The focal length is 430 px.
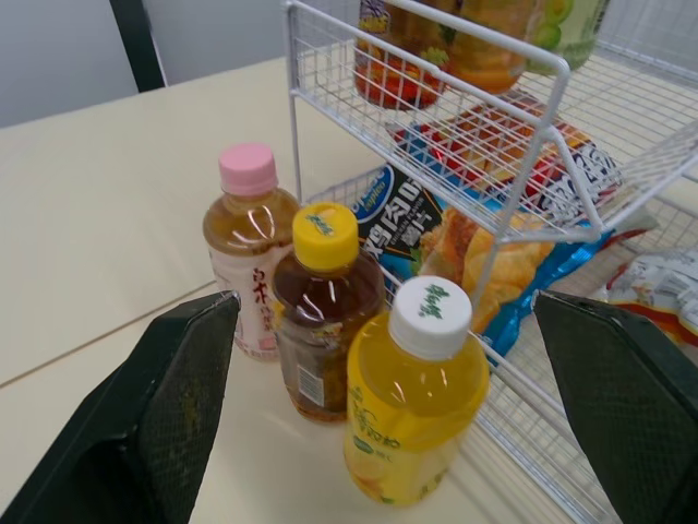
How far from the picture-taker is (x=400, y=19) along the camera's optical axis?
236 mm

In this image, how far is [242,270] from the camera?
0.249 m

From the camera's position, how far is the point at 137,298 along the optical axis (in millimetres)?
358

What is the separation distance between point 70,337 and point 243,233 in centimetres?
19.6

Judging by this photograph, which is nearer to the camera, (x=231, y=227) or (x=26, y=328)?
(x=231, y=227)

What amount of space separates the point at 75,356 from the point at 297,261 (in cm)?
22.3

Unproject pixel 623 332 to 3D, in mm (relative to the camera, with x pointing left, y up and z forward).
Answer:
(-46, -12, 72)

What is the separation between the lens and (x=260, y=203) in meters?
0.239

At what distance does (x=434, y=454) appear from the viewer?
19.6cm

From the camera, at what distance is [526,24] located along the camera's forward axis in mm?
258

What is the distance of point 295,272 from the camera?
20.8 cm

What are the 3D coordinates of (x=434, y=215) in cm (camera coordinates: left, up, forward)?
(-5.7, 3.2, 29.4)

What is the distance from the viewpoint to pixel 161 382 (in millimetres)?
62

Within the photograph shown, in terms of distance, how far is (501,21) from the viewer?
0.254 metres

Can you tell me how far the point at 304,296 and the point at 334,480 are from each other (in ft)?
0.429

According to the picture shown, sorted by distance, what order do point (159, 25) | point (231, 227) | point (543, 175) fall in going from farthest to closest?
point (159, 25) > point (543, 175) > point (231, 227)

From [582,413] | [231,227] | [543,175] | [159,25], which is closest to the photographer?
[582,413]

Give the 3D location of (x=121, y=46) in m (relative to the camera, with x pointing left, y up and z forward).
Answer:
(0.368, 0.348, 0.683)

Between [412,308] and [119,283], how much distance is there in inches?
12.11

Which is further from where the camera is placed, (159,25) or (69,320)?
(159,25)

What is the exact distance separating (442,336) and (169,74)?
2.671ft

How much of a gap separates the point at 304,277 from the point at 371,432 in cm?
7.6
